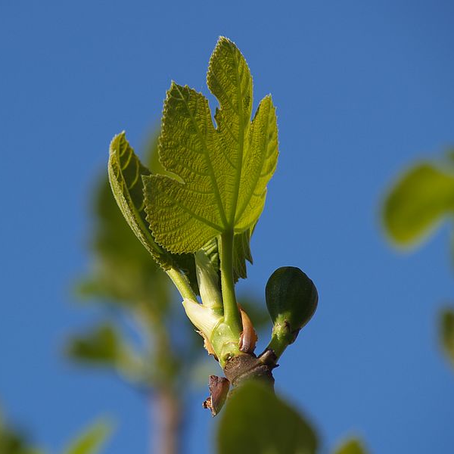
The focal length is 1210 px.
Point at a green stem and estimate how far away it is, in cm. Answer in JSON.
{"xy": [228, 281], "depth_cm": 35.2}
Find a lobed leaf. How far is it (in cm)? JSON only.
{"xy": [213, 158], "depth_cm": 35.3}
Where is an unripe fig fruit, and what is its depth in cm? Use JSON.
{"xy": [290, 298], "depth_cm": 34.7}
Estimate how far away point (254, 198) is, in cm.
35.7
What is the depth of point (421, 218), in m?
0.514
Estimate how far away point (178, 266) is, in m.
0.373
